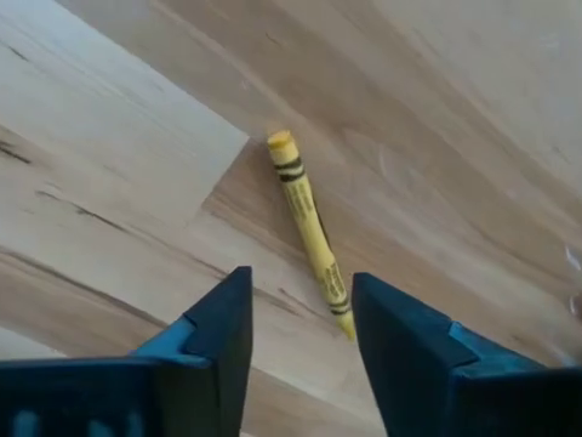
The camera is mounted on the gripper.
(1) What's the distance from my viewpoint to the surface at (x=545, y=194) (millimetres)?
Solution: Depth: 142 millimetres.
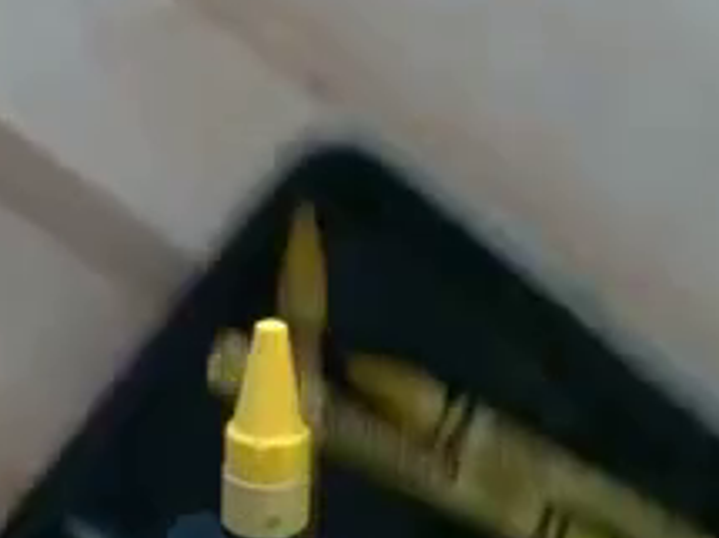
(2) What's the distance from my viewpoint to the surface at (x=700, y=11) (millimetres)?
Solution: Depth: 186 millimetres.
